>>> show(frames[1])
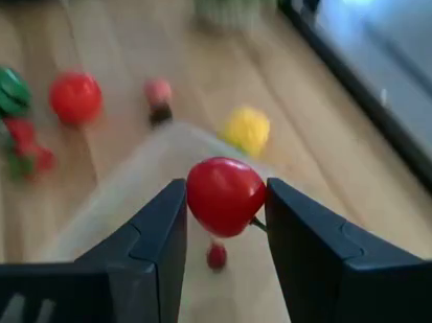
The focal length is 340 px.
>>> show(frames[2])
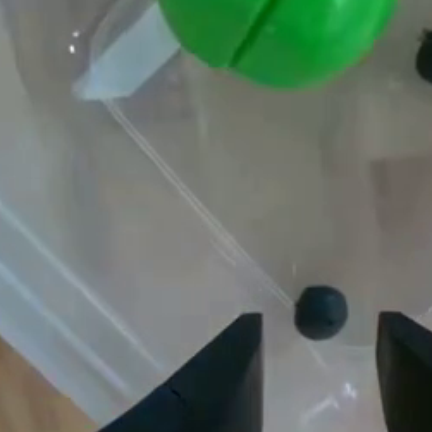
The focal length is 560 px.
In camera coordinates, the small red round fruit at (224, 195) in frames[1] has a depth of 10 centimeters.
